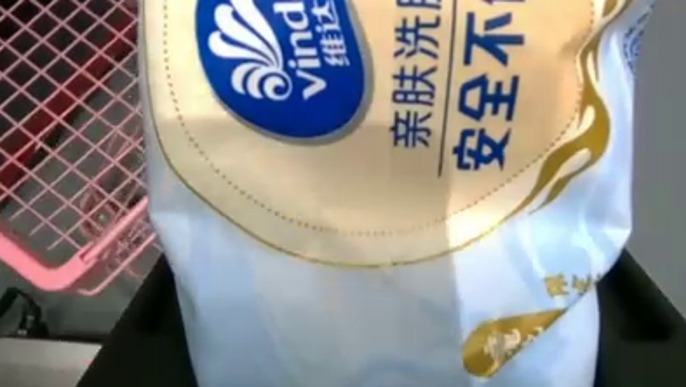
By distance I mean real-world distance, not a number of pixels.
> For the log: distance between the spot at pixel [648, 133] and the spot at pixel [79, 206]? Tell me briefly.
116.8 centimetres or so.
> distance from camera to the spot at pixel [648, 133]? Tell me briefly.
That's 122.1 centimetres.
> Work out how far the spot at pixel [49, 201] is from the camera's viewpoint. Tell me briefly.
It's roughly 109.0 centimetres from the lens.
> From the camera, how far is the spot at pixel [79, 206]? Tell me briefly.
106.6 centimetres.
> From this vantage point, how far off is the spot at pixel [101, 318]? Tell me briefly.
Somewhere near 106.5 centimetres.
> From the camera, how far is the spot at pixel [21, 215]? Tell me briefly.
Around 105.2 centimetres.
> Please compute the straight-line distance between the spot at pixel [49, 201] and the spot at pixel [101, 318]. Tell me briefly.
I get 24.8 centimetres.
